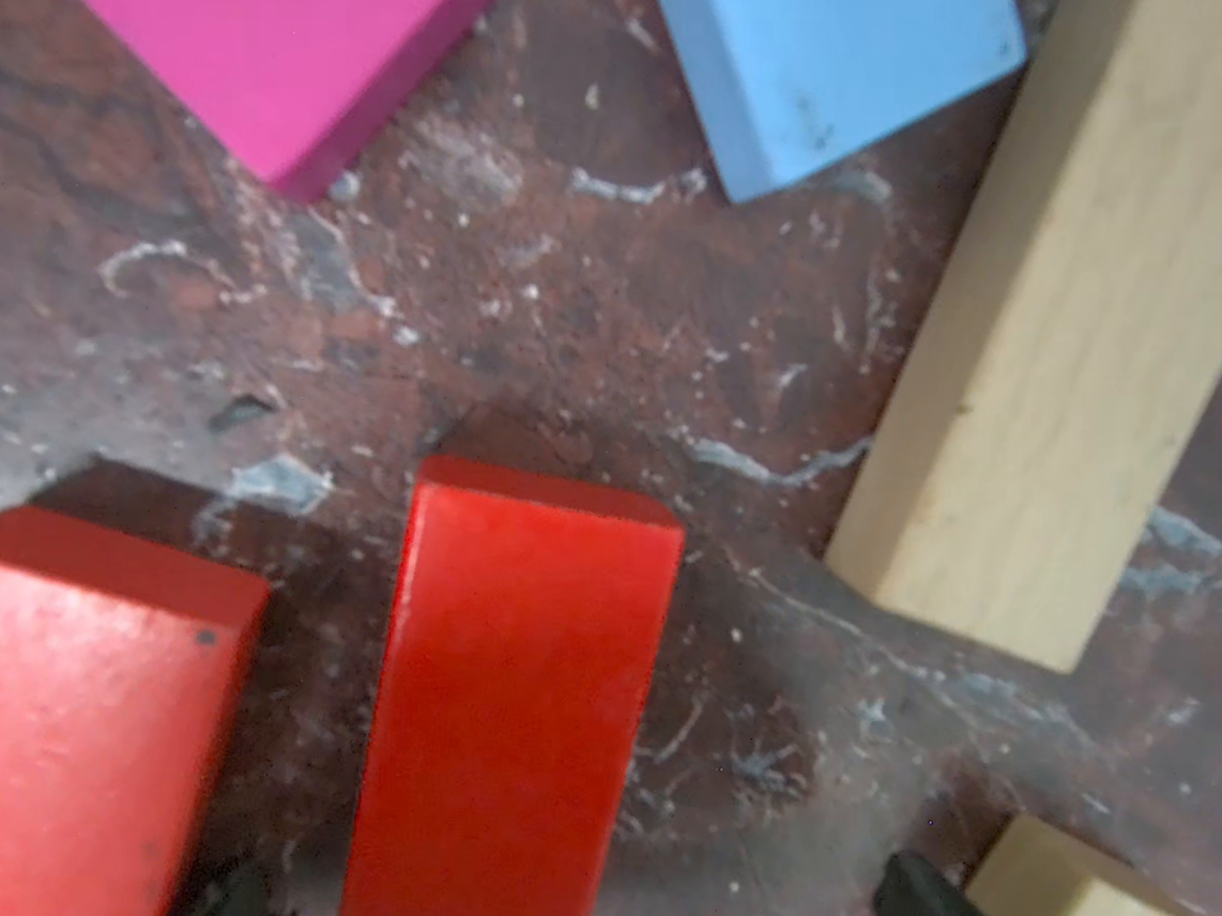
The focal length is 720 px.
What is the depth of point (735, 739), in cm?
10.3
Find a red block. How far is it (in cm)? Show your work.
Location: (514, 727)
Edges: (372, 722), (627, 770)
Size in the image = sqrt((627 - 372)^2 + (770 - 722)^2) = 259 px
True size: about 2.9 cm
Depth = focal length * true size / size in the image = 720 * 2.9 / 259 = 8.1 cm
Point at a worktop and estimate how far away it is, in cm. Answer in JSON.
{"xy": [560, 315], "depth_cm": 8.7}
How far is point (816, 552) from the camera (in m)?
0.098
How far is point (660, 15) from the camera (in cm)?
8.1
